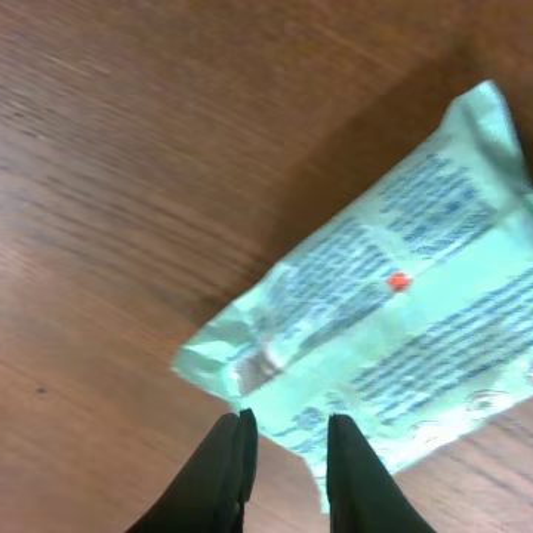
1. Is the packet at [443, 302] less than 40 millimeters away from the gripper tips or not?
no
